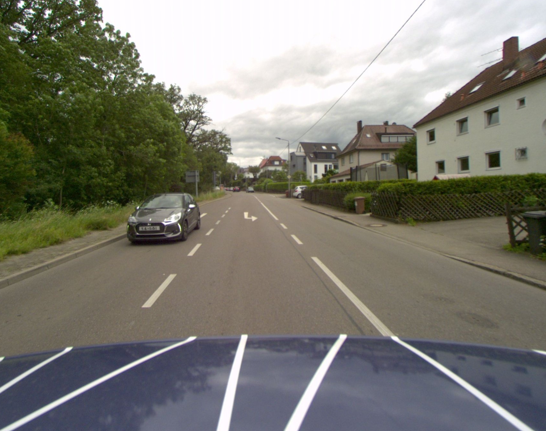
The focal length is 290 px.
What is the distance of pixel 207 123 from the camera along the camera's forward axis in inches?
2161

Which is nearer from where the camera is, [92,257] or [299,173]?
[92,257]

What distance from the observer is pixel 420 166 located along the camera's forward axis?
28061 mm

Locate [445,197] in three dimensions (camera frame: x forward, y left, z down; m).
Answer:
(12.26, -6.68, -0.76)

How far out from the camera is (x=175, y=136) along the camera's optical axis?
88.7ft

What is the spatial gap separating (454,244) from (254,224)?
7114 mm

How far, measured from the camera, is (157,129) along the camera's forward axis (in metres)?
22.2

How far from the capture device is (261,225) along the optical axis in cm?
1270

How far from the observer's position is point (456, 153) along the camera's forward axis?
77.1 ft

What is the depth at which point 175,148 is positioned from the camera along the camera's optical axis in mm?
26248

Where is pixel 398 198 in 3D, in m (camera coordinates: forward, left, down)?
(12.68, -5.05, -0.75)

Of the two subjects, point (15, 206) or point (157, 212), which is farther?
point (15, 206)

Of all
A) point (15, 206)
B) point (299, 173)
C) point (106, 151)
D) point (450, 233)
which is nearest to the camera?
point (450, 233)

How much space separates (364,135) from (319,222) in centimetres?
3507

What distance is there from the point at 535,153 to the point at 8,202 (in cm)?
2640

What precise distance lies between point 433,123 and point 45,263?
28.5 meters

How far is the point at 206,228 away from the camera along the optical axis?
1197cm

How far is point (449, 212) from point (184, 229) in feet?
32.9

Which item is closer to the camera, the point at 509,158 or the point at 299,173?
the point at 509,158

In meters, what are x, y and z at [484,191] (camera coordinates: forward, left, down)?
(12.34, -8.17, -0.99)

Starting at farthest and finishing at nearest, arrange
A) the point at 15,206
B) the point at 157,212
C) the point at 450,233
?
1. the point at 15,206
2. the point at 450,233
3. the point at 157,212

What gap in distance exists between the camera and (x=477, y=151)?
21.5m

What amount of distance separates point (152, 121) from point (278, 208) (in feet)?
40.5
